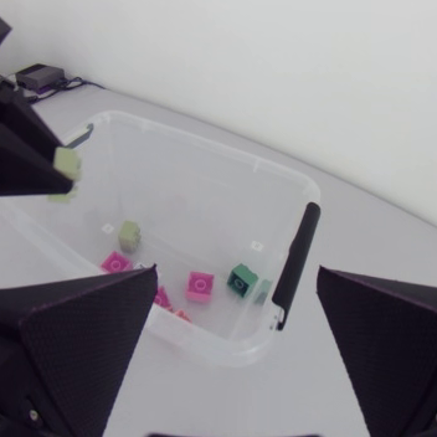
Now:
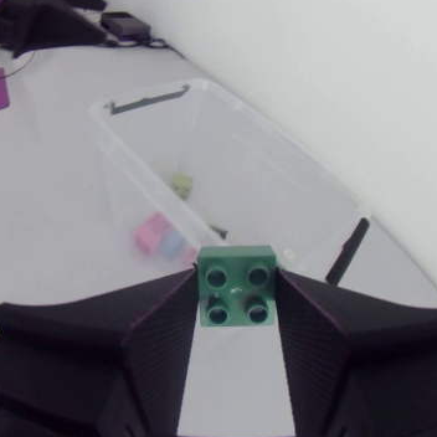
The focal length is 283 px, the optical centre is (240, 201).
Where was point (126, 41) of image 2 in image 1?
[44, 92]
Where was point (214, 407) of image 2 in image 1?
[231, 432]
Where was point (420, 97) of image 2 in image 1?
[342, 44]
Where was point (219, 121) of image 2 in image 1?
[135, 146]
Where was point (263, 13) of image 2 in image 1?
[161, 17]
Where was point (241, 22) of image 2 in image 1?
[143, 34]
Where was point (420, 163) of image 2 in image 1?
[365, 110]
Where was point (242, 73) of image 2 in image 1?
[161, 84]
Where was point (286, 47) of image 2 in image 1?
[193, 43]
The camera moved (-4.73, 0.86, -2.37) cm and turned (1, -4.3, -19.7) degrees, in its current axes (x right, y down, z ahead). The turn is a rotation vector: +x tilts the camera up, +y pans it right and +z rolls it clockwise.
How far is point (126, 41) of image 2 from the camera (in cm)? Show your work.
Match in image 1: (44, 92)
Lens distortion: too large to triangulate
Depth ≈ 80.0 cm
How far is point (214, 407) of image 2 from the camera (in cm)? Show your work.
Match in image 1: (231, 432)
Lens distortion: too large to triangulate
Depth ≈ 25.5 cm
